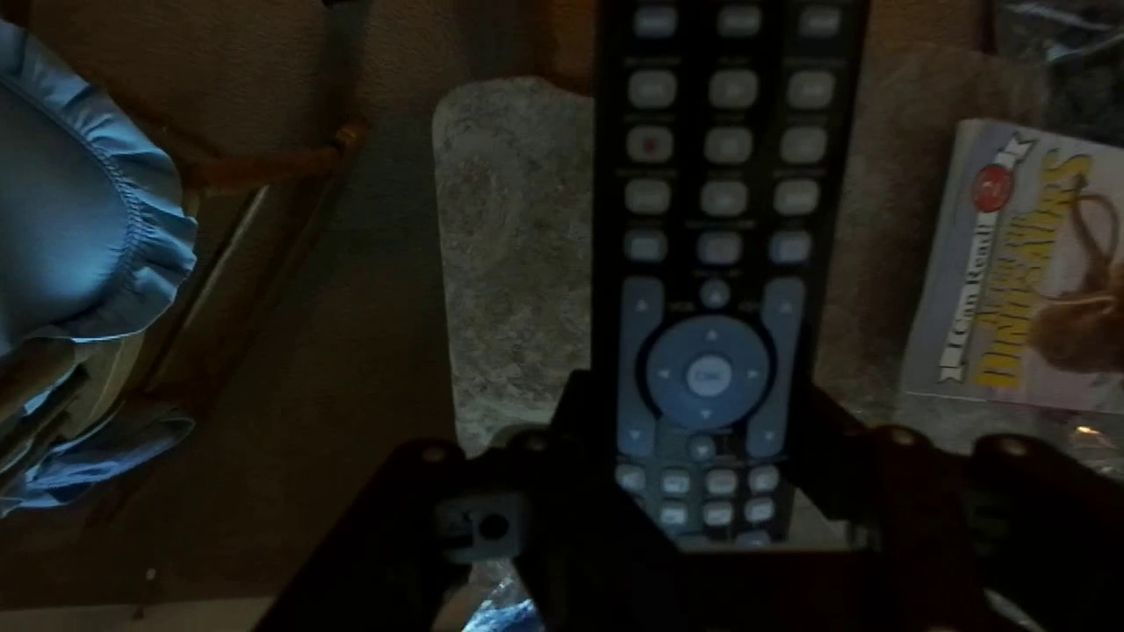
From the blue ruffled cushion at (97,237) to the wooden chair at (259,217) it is forty-three centimetres.
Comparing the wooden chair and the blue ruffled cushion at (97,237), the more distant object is the wooden chair.
